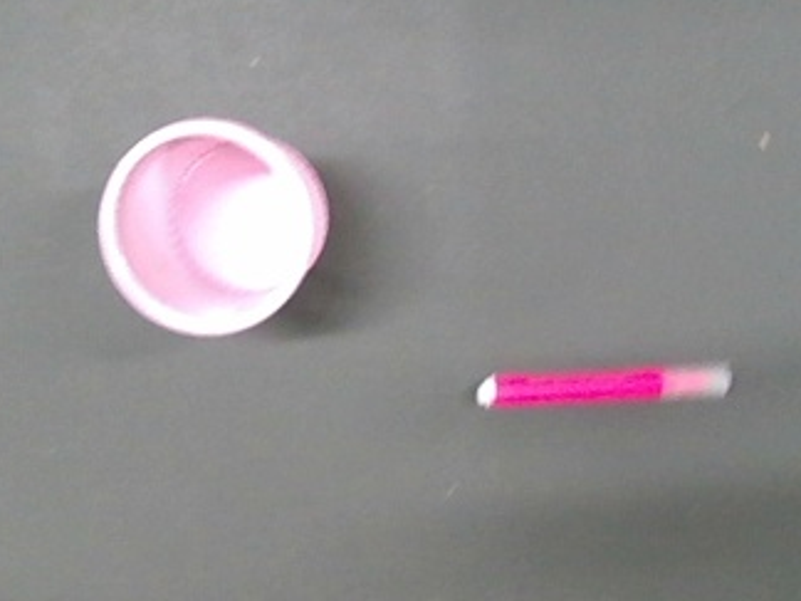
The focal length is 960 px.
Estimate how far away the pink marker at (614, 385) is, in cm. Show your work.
Real span ≈ 13.6 cm
Endpoints: (477, 392), (729, 381)
Apparent span = sqrt((729 - 477)^2 + (392 - 381)^2) = 252 px
Distance from the camera = focal length * real span / apparent span = 960 * 13.6 / 252 = 51.8 cm
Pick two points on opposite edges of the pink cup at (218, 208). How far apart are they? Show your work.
Real span ≈ 9.3 cm
Endpoints: (160, 324), (257, 132)
Apparent span = sqrt((257 - 160)^2 + (324 - 132)^2) = 215 px
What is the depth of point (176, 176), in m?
0.480
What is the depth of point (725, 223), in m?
0.498
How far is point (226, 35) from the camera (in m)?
0.480
